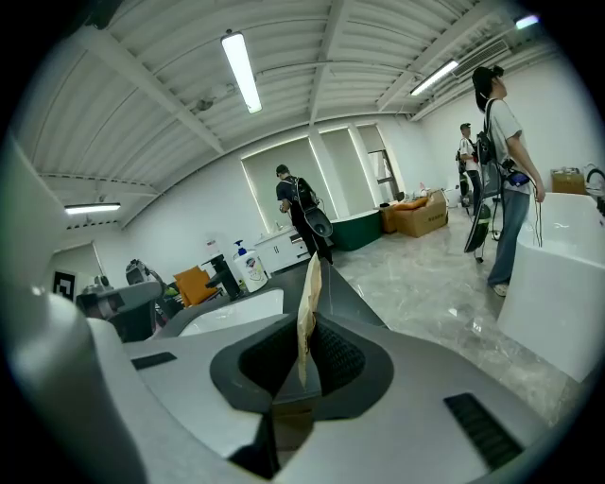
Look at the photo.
Does the gap between the lens and the spot at column 230, row 267 exceed 4 ft? Yes or no?
Answer: Yes.
For this image, determine the depth of the spot at column 220, row 249. Report lengths in feet. No need to be exact. Just the number.
Answer: 9
Say the depth of the spot at column 263, row 217. Report lengths in feet. No need to be exact. Just the number.
Answer: 10
Now determine: the spot at column 347, row 123 or the spot at column 262, row 115, which is farther from the camera?
Answer: spot at column 347, row 123
Determine the distance from the spot at column 368, row 241 to the spot at column 220, row 249. Report lengths in feet. No need to be exact. Just the number.
Answer: 10
